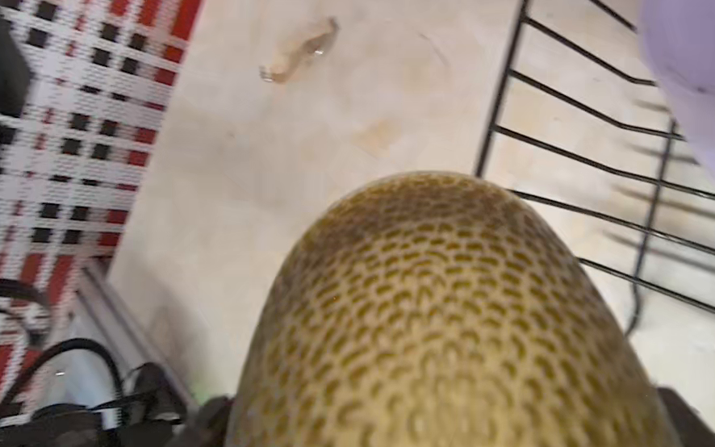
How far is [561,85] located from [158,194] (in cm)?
51.7

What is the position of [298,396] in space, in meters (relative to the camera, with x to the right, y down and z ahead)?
(-0.007, 0.020, 0.075)

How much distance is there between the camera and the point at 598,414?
0.218ft

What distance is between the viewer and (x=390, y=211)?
0.295 feet

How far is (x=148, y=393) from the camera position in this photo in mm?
623

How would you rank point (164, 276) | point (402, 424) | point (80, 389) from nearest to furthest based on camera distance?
1. point (402, 424)
2. point (164, 276)
3. point (80, 389)

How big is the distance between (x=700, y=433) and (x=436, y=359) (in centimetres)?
4.8

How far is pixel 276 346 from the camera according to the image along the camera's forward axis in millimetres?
84

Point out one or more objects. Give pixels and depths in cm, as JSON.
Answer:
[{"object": "short amber dimpled tumbler", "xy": [443, 369], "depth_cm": 6.8}]

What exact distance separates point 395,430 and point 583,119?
0.310 metres

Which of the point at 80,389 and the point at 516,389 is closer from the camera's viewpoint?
the point at 516,389

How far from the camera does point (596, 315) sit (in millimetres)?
77

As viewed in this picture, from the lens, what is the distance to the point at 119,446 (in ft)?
1.717

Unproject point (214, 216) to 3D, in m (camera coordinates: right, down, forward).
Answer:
(-0.146, -0.012, 0.610)

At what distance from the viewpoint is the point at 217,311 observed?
0.586 metres

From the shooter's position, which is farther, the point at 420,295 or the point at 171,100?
the point at 171,100

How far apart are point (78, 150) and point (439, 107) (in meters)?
0.524

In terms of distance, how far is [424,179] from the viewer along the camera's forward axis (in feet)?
0.322
